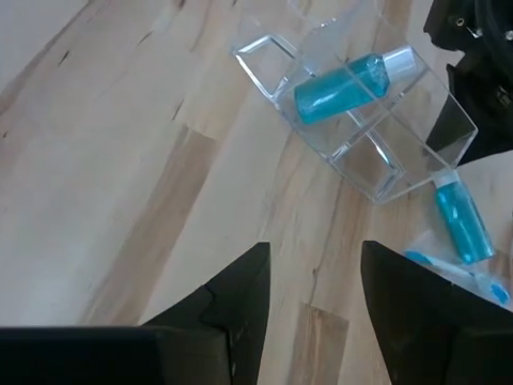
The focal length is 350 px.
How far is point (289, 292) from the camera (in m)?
0.235
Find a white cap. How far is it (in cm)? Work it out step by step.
Location: (401, 65)
Edges: (385, 69), (415, 60)
Size in pixels = sqrt((415 - 385)**2 + (69 - 60)**2) = 31 px
Actual size ~ 2.0 cm
Distance = focal length * actual size / size in pixels = 350 * 2.0 / 31 = 22.6 cm
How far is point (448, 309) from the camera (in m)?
0.063
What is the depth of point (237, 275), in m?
0.079
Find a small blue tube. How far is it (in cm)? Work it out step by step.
Location: (459, 210)
Edges: (446, 224), (476, 210)
Size in pixels = sqrt((476 - 446)**2 + (224 - 210)**2) = 33 px
Actual size ~ 3.1 cm
Distance = focal length * actual size / size in pixels = 350 * 3.1 / 33 = 32.9 cm
